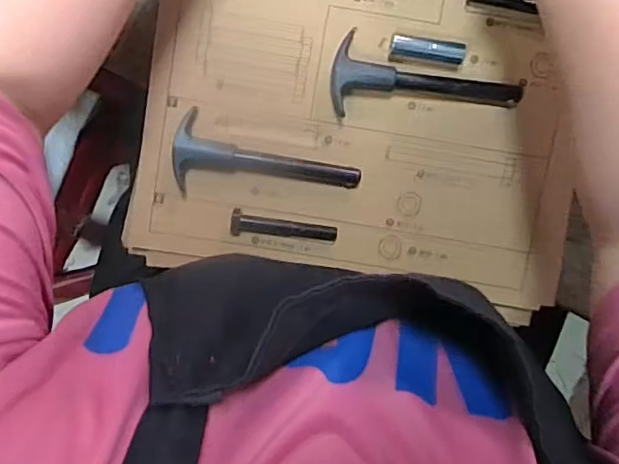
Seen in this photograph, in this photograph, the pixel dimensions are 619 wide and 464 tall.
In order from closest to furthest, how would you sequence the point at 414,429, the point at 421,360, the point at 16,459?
the point at 16,459
the point at 414,429
the point at 421,360

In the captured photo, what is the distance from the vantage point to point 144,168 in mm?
400

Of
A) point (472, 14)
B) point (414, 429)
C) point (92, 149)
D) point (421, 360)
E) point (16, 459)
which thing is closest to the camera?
point (16, 459)

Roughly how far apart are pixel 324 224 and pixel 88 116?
1.199 feet

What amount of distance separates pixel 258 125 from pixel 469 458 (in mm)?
258

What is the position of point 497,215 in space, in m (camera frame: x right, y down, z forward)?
(0.135, -0.012, 0.417)

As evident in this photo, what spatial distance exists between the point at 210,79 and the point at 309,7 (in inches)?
3.33

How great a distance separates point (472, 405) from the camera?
10.27 inches

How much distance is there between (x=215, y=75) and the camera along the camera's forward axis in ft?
1.296

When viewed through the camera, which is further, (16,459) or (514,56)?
(514,56)

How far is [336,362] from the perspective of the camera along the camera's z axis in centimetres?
27.4

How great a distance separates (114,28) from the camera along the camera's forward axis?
0.299 meters

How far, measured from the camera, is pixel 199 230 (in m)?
0.410

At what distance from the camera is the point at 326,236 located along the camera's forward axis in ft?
1.359

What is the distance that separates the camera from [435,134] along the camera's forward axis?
0.408 meters

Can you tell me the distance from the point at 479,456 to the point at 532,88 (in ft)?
0.888

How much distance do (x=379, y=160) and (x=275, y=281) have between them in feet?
0.454

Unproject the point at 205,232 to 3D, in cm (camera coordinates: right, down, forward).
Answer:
(-7.6, 0.0, 41.1)

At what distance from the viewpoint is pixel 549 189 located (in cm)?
41.3

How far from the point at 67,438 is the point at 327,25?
0.311 metres

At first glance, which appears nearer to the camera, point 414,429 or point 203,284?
point 414,429

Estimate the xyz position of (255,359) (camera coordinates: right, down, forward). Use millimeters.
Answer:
(-21, 51, 226)
